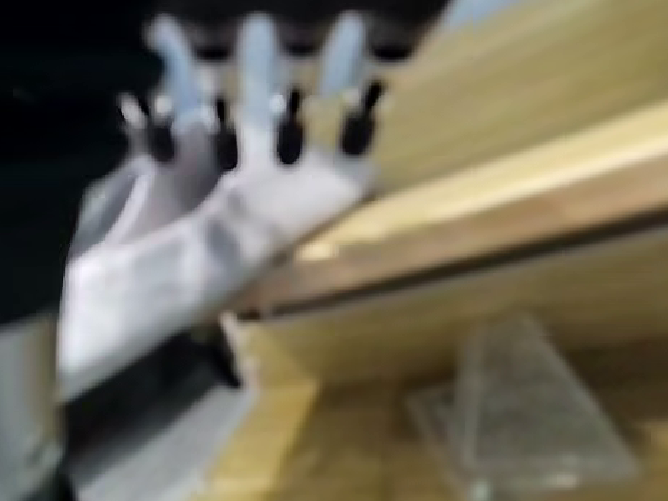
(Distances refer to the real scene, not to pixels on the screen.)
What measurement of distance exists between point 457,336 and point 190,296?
0.910ft

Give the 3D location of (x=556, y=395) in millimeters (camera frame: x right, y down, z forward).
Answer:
(139, 92, 314)

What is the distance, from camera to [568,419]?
0.294 m

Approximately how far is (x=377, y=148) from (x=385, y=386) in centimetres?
22.0

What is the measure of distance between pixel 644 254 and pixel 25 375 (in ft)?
1.236

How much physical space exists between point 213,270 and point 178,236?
2.4 centimetres

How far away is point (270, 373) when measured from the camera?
0.524 meters

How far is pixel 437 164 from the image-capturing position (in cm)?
38.5

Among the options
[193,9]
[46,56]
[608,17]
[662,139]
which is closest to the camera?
[46,56]

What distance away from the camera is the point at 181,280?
20.5cm

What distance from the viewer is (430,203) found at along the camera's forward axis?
19.6 centimetres

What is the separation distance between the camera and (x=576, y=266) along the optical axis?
36.3cm

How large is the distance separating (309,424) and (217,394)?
455 millimetres

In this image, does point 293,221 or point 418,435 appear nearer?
point 293,221

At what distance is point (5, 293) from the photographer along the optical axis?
2.72 inches

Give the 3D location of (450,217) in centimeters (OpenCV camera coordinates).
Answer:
(4.1, -1.2, 17.3)

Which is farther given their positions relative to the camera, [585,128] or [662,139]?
[585,128]

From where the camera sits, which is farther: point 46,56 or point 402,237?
point 402,237

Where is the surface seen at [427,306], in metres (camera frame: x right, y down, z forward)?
(0.080, 0.049, 0.417)

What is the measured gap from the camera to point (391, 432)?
1.212ft

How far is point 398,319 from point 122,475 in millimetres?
560

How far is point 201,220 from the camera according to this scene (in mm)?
211

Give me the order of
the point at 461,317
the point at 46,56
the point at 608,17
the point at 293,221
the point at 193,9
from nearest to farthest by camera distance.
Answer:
1. the point at 46,56
2. the point at 193,9
3. the point at 293,221
4. the point at 608,17
5. the point at 461,317
